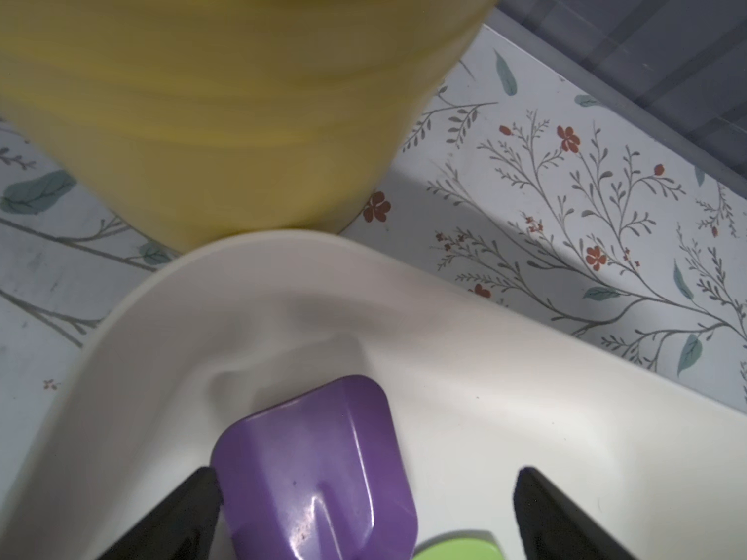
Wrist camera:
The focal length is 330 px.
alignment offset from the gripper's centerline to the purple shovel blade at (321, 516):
left by 1.7 cm; down by 4.5 cm
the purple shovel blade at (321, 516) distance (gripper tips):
5.1 cm
